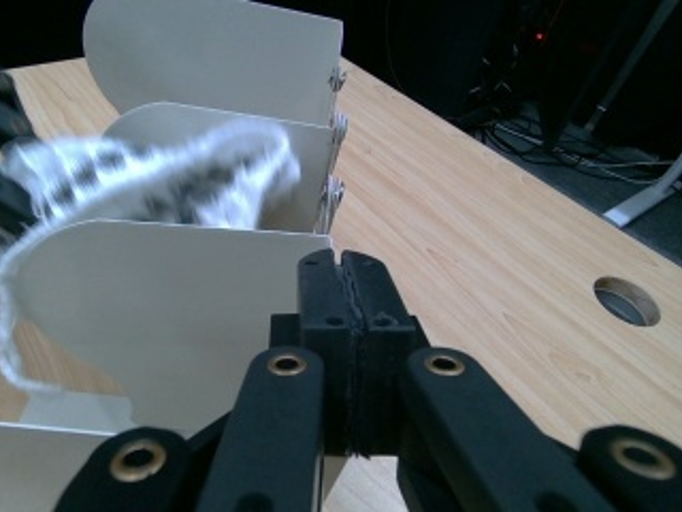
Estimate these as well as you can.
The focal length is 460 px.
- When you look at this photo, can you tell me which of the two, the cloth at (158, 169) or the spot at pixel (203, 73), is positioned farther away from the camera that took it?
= spot at pixel (203, 73)
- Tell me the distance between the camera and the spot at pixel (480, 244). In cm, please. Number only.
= 39.3
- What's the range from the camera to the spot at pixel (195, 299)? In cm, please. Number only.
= 13.2
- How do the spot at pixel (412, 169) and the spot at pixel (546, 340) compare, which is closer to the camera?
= spot at pixel (546, 340)
